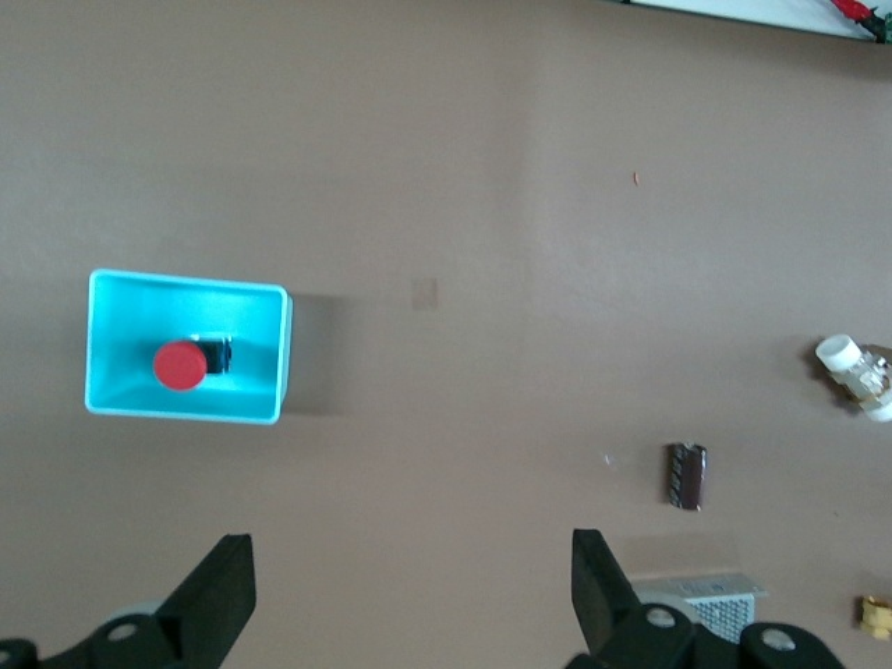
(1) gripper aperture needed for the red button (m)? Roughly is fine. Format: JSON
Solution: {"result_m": 0.04}
